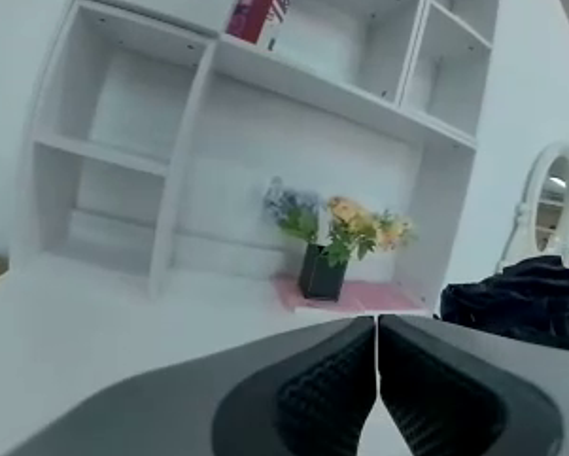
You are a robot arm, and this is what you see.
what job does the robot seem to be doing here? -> maybe tidying or arranging things on the shelves
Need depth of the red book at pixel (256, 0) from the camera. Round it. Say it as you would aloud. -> Fifty-two centimetres.
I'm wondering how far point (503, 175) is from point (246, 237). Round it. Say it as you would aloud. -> One hundred twelve centimetres.
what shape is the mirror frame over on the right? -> it looks oval, with a curved white frame.
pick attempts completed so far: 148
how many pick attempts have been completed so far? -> 148 pick attempts have been completed so far.
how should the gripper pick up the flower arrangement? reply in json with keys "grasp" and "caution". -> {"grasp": "close gently around the sides of the dark pot", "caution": "keep it upright and don't squash the petals"}
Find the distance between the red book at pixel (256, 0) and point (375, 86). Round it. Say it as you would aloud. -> Thirty-six centimetres.
